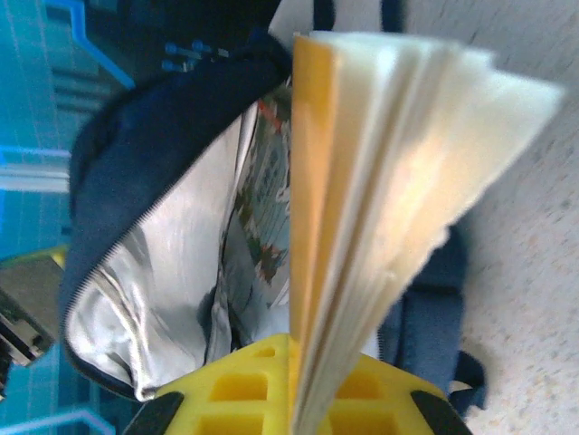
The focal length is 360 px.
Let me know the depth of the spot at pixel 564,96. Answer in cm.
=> 19.0 centimetres.
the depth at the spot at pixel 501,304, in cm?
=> 22.1 centimetres.
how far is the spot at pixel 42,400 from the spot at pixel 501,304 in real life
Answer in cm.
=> 79.6 centimetres.
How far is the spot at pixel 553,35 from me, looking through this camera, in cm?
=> 19.7 centimetres.
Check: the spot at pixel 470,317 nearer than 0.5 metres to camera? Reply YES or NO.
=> YES.
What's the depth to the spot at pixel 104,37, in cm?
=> 53.0 centimetres.
